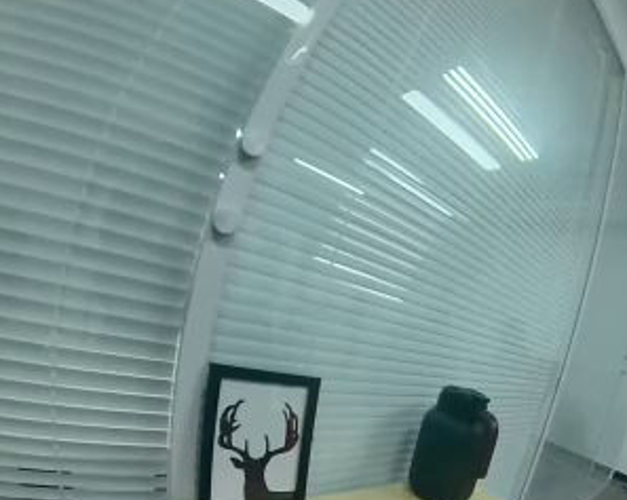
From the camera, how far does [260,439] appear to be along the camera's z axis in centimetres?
40.1

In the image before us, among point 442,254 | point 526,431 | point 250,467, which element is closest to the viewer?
point 250,467

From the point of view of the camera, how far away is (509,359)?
27.20 inches

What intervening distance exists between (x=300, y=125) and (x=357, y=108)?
101 millimetres

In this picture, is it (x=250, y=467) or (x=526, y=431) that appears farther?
(x=526, y=431)

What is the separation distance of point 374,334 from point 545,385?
742 millimetres

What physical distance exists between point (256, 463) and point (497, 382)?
0.625 meters

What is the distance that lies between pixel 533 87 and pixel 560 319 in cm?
71.4

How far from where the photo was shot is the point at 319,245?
50.1 cm

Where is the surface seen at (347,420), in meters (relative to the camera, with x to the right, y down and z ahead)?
(0.042, 0.290, 0.506)

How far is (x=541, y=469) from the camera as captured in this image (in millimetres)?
804

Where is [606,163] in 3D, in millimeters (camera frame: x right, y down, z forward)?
(1054, -428, 908)

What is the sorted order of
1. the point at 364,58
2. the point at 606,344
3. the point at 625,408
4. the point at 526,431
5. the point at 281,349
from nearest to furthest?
the point at 281,349
the point at 364,58
the point at 526,431
the point at 606,344
the point at 625,408

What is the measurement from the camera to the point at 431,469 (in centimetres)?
44.5

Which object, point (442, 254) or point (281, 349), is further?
point (442, 254)

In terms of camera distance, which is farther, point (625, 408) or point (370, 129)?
point (625, 408)

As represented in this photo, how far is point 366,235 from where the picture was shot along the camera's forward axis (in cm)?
53.0

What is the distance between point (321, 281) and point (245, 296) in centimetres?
11.3

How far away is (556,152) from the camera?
75.0 centimetres

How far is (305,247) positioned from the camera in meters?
0.494

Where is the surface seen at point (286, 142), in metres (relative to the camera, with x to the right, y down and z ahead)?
(-0.042, -0.150, 0.484)

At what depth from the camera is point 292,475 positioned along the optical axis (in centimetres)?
40.3

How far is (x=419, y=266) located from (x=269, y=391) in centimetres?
33.6
